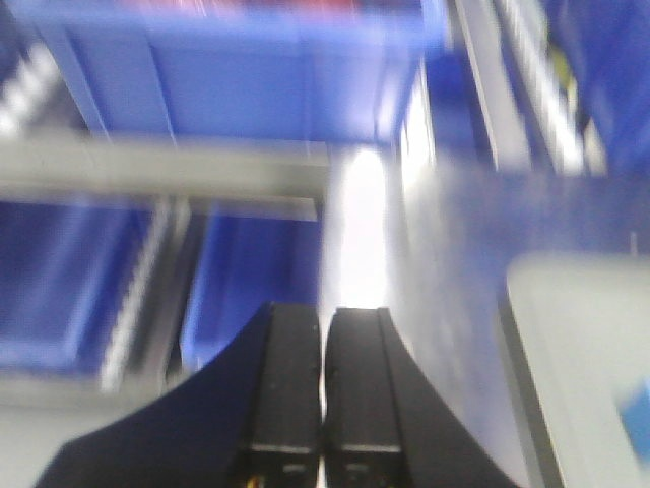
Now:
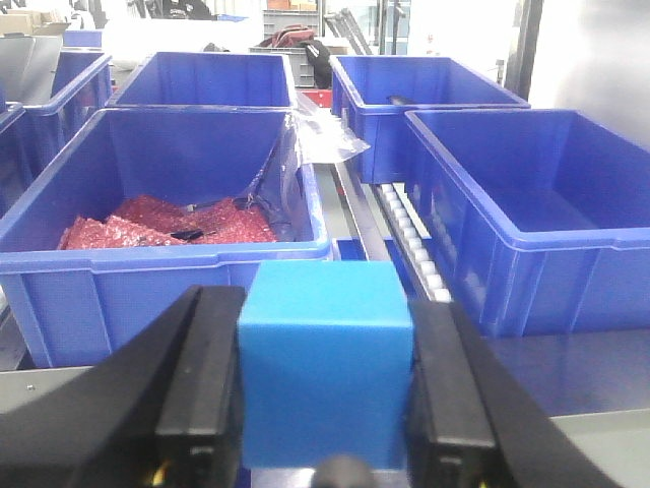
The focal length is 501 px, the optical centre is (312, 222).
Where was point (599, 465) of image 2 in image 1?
out of view
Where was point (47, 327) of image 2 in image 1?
[104, 106]
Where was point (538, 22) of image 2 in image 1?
out of view
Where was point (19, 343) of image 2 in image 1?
[78, 121]
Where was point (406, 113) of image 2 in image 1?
out of view
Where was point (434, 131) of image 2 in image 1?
out of view
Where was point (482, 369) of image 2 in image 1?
on the gripper
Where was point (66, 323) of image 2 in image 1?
[124, 104]
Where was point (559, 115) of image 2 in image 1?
out of view
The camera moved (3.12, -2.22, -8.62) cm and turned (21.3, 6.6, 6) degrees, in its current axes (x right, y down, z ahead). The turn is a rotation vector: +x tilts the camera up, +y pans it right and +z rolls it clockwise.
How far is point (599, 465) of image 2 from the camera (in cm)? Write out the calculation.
Match in image 1: out of view, so can't triangulate
Depth by eye: about 42.1 cm
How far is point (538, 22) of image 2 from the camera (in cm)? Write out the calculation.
Match in image 1: out of view, so can't triangulate
Depth by eye: about 119.5 cm
